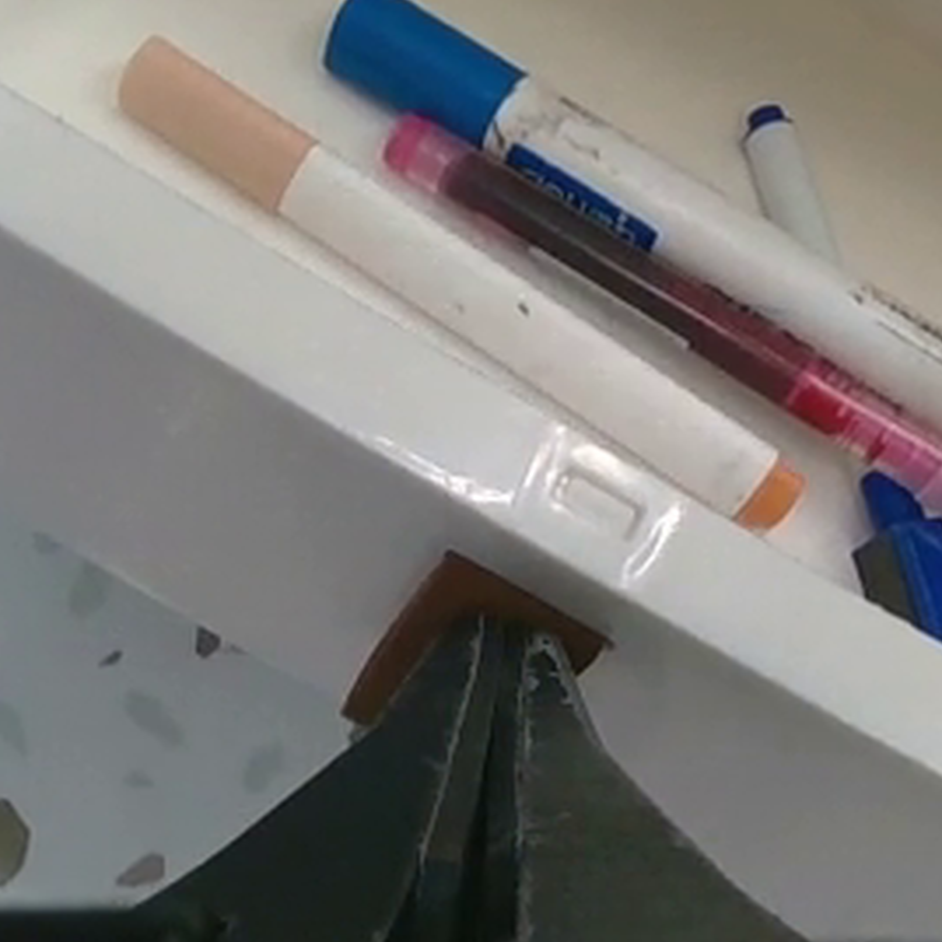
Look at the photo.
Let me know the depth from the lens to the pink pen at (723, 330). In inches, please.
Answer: Looks like 8.7 in.
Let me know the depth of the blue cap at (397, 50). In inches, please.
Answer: Looks like 8.6 in.
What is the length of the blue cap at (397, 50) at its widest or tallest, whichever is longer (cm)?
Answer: Best guess, 2.9 cm.
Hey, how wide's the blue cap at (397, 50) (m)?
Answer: Around 0.016 m, I'd say.
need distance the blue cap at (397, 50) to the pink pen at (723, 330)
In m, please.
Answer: Close to 0.069 m.
